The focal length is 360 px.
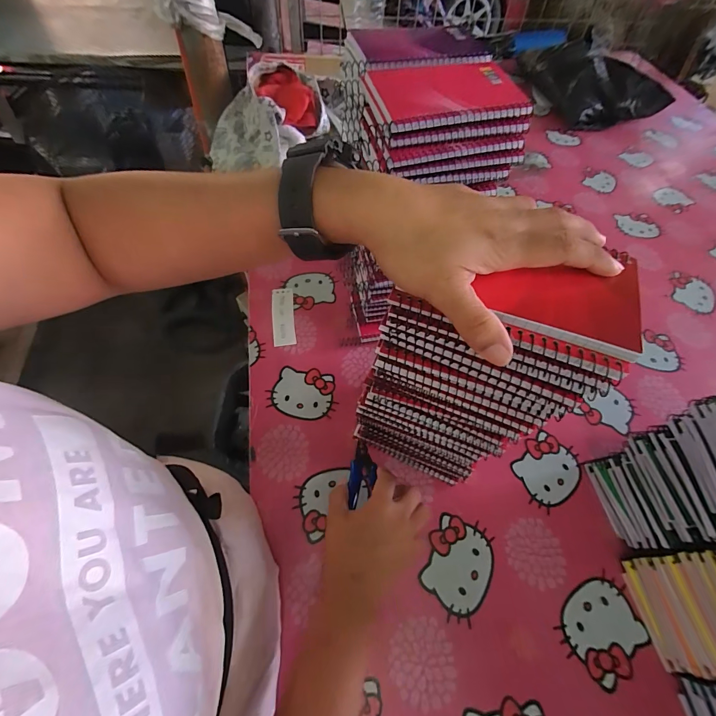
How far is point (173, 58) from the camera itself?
121.8cm

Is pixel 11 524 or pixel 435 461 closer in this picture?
pixel 11 524

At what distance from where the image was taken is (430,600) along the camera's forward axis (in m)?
0.361

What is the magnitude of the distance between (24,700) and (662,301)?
803 mm

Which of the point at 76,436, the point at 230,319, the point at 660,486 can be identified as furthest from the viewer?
the point at 230,319

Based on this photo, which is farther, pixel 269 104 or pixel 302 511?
pixel 269 104

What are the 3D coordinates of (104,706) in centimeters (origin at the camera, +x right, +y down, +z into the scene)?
(-9.7, 13.3, 13.6)

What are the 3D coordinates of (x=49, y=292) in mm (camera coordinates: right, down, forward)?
(-194, -41, 224)

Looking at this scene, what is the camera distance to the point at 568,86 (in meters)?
0.847

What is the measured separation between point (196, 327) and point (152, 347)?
17.9 centimetres

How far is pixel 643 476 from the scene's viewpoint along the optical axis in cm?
36.0

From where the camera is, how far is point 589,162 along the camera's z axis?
2.599 ft

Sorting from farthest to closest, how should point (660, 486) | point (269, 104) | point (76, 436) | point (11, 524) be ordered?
1. point (269, 104)
2. point (660, 486)
3. point (76, 436)
4. point (11, 524)

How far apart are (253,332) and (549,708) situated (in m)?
0.520

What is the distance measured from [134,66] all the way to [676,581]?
76.99 inches

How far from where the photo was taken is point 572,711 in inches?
12.69

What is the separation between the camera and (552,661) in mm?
340

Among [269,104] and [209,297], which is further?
[209,297]

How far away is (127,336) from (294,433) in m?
1.275

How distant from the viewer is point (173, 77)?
4.273 feet

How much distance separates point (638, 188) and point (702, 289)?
0.922 feet

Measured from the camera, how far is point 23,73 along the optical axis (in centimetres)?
129.0

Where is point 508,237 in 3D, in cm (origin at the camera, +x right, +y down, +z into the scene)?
(8.2, -6.5, 19.3)
